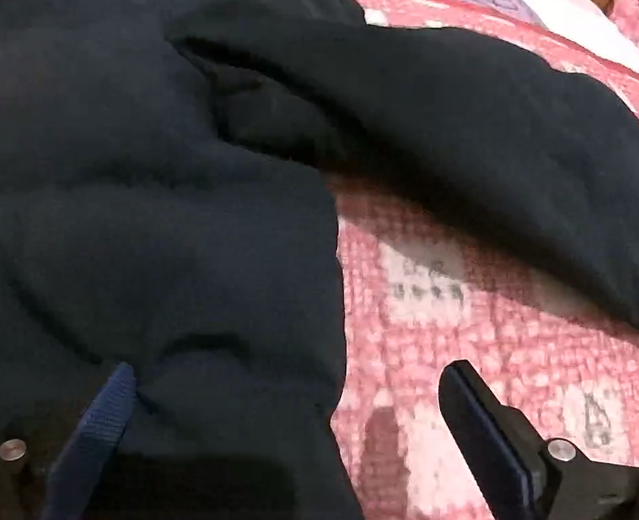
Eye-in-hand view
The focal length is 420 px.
### Which has the lower depth value, the spot at pixel (41,234) or the spot at pixel (387,204)?
The spot at pixel (41,234).

### Where along the depth axis is the spot at pixel (559,406), counting from the camera?
149 mm.

### What depth would a depth sensor at the camera report for the spot at pixel (611,278)?
151 mm.

### Can you estimate how far the spot at pixel (433,128) is from the spot at pixel (611,278)?
106 mm.

